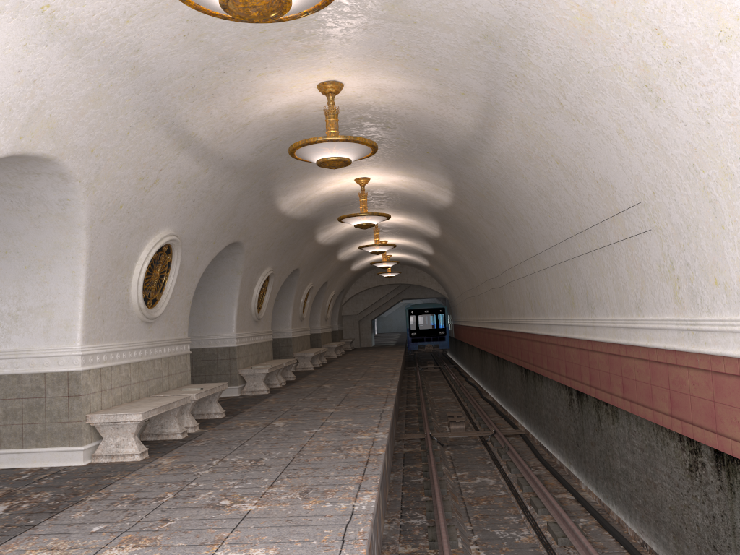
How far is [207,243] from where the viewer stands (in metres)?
9.94

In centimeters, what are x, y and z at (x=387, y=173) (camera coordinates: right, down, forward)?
(32, -188, 1156)

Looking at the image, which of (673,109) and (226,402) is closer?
(673,109)

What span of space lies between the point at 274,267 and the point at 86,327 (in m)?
8.02

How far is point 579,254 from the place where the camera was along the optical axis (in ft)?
24.3

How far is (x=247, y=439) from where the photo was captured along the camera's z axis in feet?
25.0

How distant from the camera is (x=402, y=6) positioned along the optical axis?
5282mm

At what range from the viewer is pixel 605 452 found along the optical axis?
7615 millimetres

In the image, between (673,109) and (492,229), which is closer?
(673,109)

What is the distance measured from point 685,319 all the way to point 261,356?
11.2 meters

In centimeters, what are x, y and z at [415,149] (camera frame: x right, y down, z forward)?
(69, -192, 964)

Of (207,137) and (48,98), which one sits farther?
(207,137)

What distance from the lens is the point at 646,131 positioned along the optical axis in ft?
15.0

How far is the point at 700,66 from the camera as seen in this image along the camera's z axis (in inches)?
142

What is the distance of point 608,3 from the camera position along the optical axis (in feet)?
12.8

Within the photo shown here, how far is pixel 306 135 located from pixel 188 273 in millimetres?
2775

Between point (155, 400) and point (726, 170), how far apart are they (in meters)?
6.52

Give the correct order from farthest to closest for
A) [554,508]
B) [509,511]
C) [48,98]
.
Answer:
[509,511] > [554,508] > [48,98]

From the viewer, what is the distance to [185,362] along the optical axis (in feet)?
32.2

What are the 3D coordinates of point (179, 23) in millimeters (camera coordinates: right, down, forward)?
(-1538, -2052, 5177)

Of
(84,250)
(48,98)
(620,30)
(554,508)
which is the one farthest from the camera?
(554,508)

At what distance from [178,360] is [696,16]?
26.5ft

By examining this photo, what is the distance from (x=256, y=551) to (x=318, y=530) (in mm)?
472
